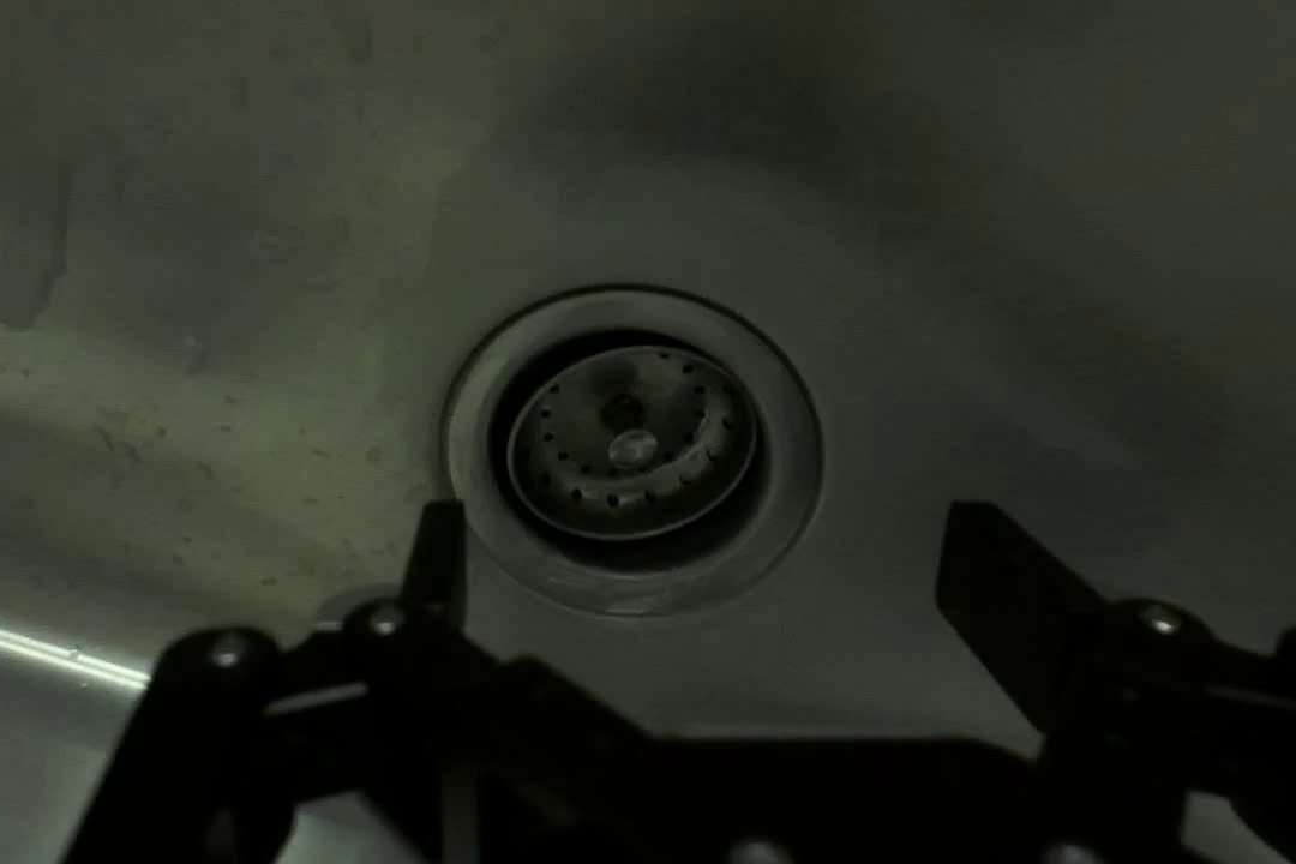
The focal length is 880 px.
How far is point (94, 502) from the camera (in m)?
0.301
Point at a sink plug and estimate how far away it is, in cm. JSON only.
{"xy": [630, 435], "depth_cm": 28.1}
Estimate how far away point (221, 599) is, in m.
0.314
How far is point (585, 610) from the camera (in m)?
0.303
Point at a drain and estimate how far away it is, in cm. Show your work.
Pixel: (472, 443)
Edges: (442, 451), (826, 451)
Span in the image = 826 - 442 = 384 px
Real span: about 11.7 cm
Distance from the camera = focal length * real span / span in the image = 880 * 11.7 / 384 = 26.8 cm
